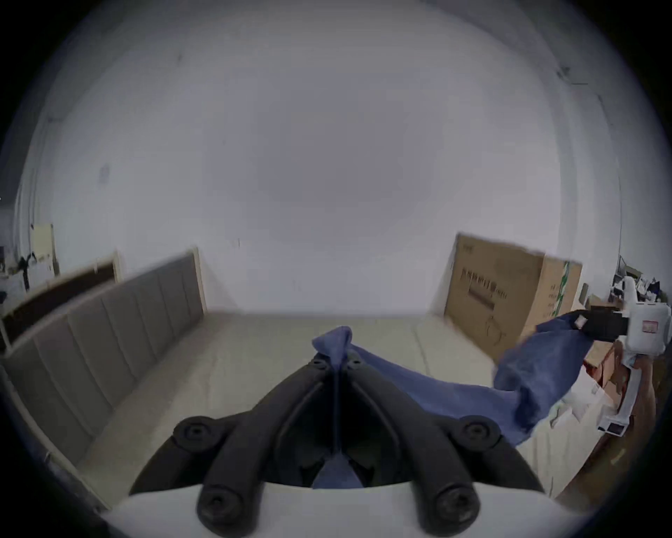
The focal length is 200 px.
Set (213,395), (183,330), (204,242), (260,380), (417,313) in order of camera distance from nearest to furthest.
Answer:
(213,395)
(260,380)
(183,330)
(204,242)
(417,313)

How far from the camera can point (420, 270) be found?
1.071m

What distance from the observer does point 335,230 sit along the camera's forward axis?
3.239 feet

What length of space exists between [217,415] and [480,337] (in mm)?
1131

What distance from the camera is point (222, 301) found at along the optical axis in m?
1.052

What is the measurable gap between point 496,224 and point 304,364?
4.584 ft

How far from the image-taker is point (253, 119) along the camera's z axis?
0.801 metres

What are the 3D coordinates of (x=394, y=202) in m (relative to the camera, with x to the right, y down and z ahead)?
(0.300, -0.349, 0.963)

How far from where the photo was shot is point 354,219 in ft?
3.211

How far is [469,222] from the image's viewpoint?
3.326 feet

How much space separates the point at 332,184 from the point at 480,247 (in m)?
0.819

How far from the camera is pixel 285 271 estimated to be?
1.028 metres

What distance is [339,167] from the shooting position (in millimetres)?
905

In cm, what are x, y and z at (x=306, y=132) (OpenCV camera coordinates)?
(-15.2, -69.0, 84.3)

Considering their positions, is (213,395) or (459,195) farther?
(459,195)

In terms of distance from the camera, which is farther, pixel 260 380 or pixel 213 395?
pixel 260 380

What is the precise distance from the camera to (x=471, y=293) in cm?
89.8

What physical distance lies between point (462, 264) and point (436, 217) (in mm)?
308

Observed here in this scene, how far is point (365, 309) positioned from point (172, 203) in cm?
132.5

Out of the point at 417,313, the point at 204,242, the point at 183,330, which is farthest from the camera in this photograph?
the point at 417,313

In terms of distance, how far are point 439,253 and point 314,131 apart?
950 millimetres

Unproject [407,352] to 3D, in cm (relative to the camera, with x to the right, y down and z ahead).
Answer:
(30.4, 35.1, 77.1)

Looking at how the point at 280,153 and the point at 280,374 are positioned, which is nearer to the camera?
the point at 280,374
